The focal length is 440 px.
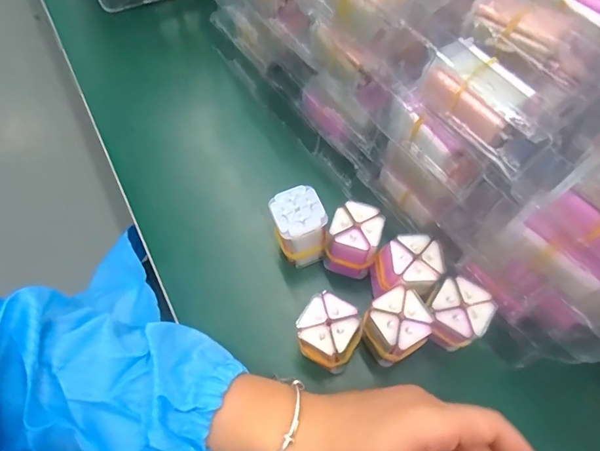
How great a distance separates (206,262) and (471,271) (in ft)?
0.647

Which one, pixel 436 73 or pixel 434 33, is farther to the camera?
pixel 434 33

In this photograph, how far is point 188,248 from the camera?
1.154 feet

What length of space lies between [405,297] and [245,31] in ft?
0.942

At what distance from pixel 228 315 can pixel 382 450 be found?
153 millimetres

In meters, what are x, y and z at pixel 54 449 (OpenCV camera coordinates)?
(-0.133, 0.121, 0.237)

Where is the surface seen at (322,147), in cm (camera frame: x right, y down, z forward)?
(2.0, -6.8, 38.1)

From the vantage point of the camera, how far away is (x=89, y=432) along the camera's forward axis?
9.47 inches

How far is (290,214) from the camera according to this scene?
298 millimetres

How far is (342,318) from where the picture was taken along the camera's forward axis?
0.265 meters

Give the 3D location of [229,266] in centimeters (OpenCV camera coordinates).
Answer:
(-5.5, 3.2, 34.4)

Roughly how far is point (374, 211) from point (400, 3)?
0.428 ft

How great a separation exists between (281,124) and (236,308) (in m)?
0.172

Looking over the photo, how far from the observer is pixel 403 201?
1.144 ft

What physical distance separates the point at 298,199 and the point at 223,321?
0.111 meters

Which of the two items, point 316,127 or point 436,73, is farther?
point 316,127

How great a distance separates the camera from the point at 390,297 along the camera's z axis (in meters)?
0.271

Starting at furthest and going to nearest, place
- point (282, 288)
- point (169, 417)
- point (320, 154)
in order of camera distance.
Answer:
point (320, 154), point (282, 288), point (169, 417)

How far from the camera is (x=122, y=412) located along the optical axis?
0.243m

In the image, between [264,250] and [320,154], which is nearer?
[264,250]

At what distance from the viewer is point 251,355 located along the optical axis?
32.3cm

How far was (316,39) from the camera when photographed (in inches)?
12.16

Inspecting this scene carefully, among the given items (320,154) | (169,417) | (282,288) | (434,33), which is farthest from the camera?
(320,154)
